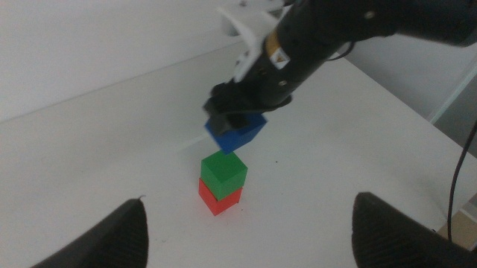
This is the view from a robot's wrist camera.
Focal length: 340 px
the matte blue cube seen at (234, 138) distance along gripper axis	0.246 m
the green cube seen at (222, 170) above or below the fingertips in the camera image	above
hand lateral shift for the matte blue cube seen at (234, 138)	left by 0.009 m
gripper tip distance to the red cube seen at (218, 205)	0.416 m
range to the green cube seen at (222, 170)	0.485 m
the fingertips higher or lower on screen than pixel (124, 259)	higher
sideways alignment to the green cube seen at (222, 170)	left by 0.027 m
